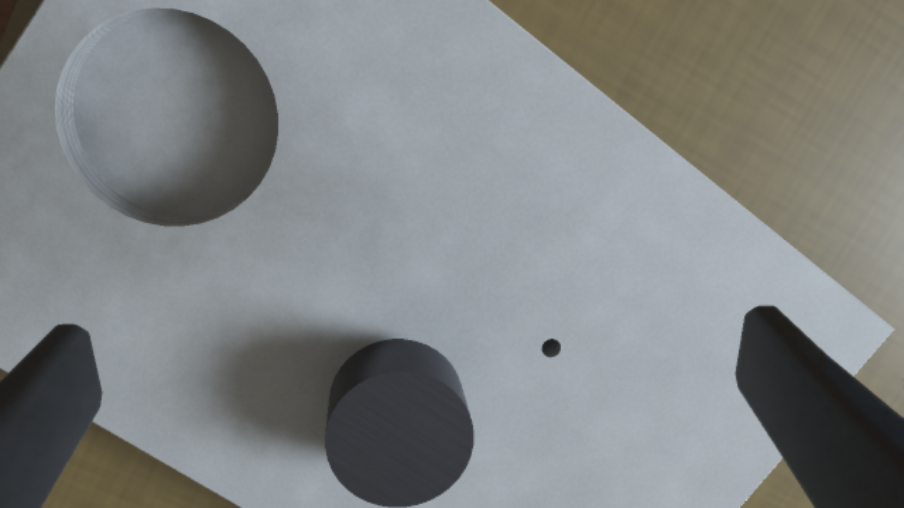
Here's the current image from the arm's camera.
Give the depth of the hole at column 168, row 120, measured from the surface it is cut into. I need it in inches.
0.4 inches
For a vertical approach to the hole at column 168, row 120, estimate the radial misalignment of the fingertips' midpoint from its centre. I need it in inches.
2.3 inches
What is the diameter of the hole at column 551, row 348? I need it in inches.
0.2 inches
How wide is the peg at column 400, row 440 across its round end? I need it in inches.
1.2 inches
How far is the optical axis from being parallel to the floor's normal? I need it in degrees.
15°
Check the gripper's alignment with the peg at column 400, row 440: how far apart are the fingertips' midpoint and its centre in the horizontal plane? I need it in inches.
1.2 inches
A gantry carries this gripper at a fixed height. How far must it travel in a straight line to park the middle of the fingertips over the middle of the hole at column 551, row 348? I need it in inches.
1.4 inches
